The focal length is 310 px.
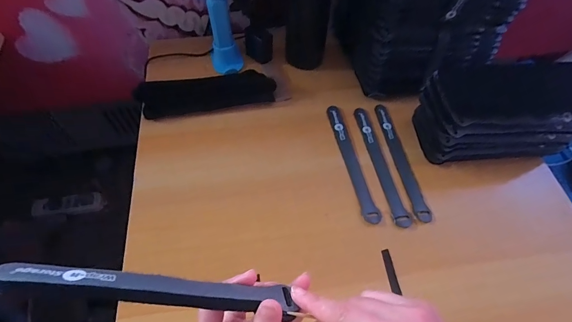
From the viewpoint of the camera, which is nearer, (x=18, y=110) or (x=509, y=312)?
(x=509, y=312)

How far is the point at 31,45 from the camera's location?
0.636 metres

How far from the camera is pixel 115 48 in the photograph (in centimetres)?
66.5

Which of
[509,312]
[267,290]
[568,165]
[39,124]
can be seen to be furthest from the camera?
[39,124]

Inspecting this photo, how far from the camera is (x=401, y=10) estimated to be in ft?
1.402

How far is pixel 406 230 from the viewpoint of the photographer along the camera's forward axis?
408 millimetres

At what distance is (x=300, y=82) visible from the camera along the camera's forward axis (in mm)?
560

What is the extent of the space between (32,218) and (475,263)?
1091 millimetres

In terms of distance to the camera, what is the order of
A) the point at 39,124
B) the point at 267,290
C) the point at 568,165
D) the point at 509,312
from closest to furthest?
the point at 267,290 → the point at 509,312 → the point at 568,165 → the point at 39,124

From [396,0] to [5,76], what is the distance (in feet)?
3.445

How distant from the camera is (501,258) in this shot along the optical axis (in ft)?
1.352

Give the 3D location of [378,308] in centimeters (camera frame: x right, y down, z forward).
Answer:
(6.5, 10.4, 22.2)

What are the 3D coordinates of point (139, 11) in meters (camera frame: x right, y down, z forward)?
(-0.286, -0.291, 0.610)

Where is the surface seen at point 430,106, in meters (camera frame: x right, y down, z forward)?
(0.198, -0.074, 0.429)

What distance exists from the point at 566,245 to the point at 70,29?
2.949 ft

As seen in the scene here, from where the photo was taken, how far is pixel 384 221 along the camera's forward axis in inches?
16.25

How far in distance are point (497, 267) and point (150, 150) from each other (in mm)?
509

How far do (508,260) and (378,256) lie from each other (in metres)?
0.179

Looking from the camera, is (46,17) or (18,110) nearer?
(46,17)

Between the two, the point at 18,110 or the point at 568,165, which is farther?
the point at 18,110

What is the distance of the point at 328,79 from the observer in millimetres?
569

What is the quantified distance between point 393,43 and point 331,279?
344 mm

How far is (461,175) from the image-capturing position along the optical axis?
449 mm
